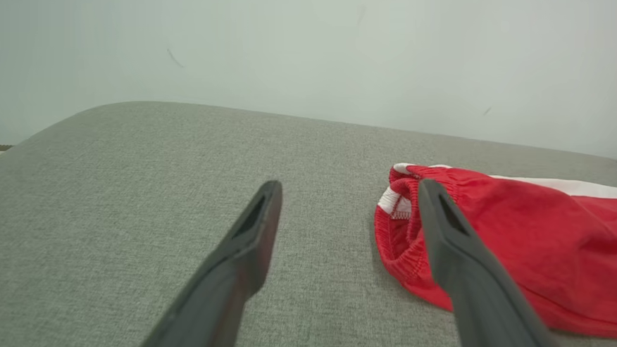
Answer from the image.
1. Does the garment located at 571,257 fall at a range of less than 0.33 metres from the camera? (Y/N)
Y
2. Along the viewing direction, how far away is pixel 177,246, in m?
about 0.234 metres
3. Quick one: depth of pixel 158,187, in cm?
about 28.6 centimetres
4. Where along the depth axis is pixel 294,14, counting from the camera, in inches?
about 20.7 inches
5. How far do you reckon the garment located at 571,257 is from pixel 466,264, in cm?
about 17.2 centimetres
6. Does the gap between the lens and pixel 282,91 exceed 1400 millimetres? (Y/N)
N
